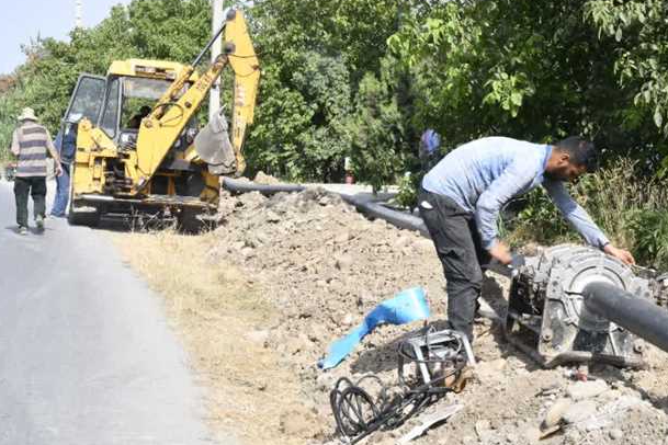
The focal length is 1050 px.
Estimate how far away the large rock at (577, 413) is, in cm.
526.2
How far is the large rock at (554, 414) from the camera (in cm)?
537.1
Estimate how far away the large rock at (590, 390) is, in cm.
562.9
